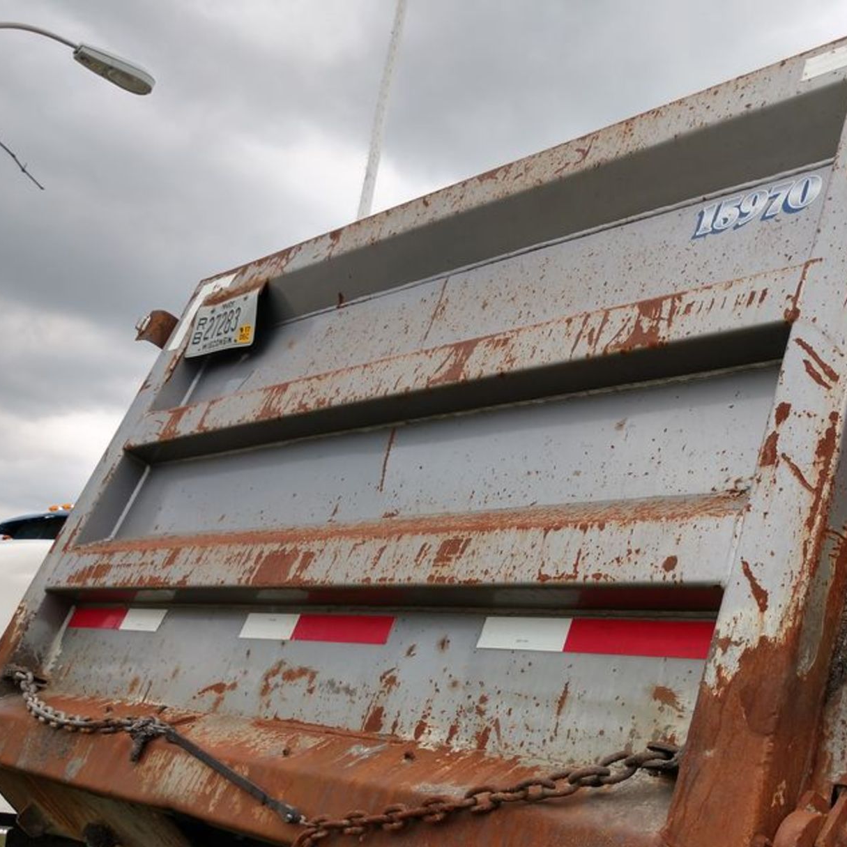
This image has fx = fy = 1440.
- Along the viewing direction, how far away is the red and white reflective tape at <597, 636>? Use feet.
- 7.7 feet
- Where along the depth axis is the spot at pixel <543, 702>, counting from the camera? Use feet.
- 7.7 feet
- I'd like the distance from the camera to the spot at pixel <772, 488>. Use feet.
- 7.0 feet
- What's the range from the camera to the spot at pixel <808, 765>? Use feet.
- 6.6 feet
- What is the depth value of the spot at pixel <781, 761>? Use feet.
- 6.4 feet
- how far away is the red and white reflective tape at <597, 636> from the spot at pixel <781, 761>
Use feet.
- 1.6 feet
